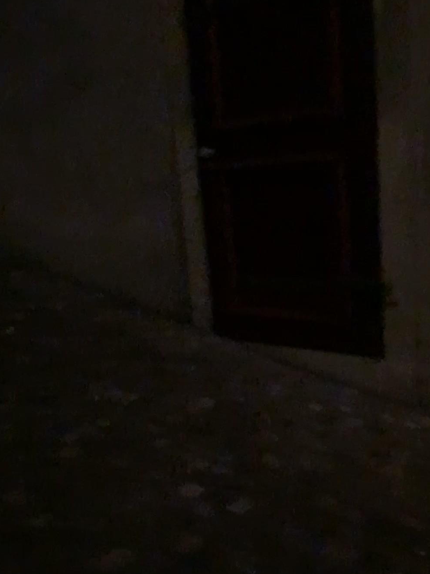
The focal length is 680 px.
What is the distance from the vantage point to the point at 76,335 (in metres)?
3.55

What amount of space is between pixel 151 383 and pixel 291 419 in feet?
2.17

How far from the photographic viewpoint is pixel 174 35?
343cm

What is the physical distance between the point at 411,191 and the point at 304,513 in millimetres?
1372

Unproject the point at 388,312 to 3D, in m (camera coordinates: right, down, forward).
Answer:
(0.76, 0.11, 2.96)

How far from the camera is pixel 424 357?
2.88m

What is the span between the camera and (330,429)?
2776 millimetres

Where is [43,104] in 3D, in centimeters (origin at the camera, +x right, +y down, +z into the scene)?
(-106, -113, 422)

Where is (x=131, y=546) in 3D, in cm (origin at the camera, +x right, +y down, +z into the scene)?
(-24, 76, 197)

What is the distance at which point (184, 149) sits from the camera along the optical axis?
139 inches

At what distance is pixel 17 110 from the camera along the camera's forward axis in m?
4.41

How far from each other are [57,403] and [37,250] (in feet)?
6.51

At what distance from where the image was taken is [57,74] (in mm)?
4089

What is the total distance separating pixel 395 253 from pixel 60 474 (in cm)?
162

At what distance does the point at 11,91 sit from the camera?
14.5 feet

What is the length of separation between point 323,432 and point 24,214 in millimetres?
2753

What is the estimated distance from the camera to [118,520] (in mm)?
2082
